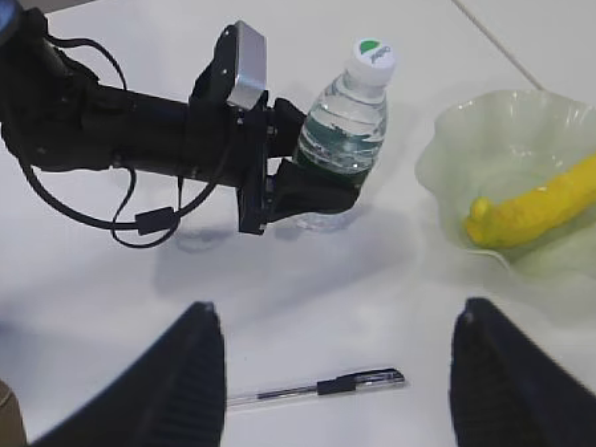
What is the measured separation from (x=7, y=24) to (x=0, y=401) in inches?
42.86

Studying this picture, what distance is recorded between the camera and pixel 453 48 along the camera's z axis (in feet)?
2.467

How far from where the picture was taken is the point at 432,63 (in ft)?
2.426

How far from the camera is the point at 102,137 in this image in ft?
1.506

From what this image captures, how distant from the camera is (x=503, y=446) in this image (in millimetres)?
91

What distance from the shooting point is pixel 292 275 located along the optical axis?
0.584 m

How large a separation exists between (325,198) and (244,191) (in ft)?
0.207

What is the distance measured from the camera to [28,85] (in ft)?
1.384

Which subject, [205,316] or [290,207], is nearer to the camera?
[205,316]

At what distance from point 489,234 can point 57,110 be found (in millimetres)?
345

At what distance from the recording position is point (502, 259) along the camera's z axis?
0.530 metres

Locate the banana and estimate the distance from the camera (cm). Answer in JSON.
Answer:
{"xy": [559, 196], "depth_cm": 57.6}

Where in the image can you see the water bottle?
(348, 126)

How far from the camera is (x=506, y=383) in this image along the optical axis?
8.9cm

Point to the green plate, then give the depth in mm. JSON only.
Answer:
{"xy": [445, 153], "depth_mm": 611}

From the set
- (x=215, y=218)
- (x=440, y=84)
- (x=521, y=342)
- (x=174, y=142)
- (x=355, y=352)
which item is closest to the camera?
(x=521, y=342)

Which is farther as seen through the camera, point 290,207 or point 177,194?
point 177,194

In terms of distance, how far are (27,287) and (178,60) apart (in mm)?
308

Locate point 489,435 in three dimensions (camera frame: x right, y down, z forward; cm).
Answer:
(2.8, 3.1, 9.8)

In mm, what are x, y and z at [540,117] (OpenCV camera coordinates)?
(244, -106, 635)
